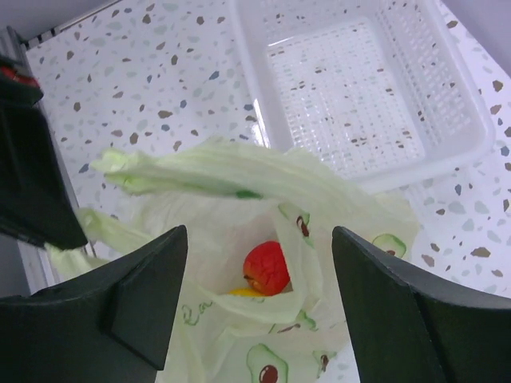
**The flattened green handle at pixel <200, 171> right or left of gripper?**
Left.

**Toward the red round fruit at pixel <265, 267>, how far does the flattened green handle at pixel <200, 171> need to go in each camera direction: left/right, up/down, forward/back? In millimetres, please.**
43 millimetres right, 106 millimetres down, 199 millimetres forward.

